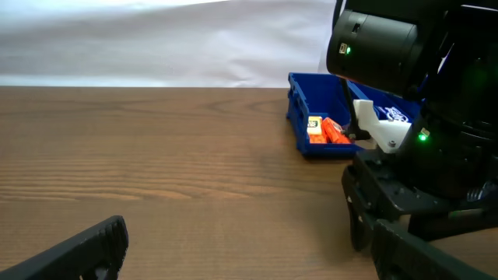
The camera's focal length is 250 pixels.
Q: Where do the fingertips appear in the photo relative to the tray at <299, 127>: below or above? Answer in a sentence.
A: The fingertips appear below the tray at <299, 127> in the photo.
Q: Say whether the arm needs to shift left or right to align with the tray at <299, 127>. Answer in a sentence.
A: To grasp the tray at <299, 127>, the jaws have to slide right.
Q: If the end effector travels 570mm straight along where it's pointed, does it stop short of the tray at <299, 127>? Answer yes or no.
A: no
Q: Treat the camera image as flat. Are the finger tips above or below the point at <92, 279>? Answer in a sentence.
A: In the camera image, the finger tips are above the point at <92, 279>.
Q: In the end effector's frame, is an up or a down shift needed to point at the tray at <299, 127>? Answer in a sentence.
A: In the gripper's own frame, pointing straight at the tray at <299, 127> requires the gripper to move down.
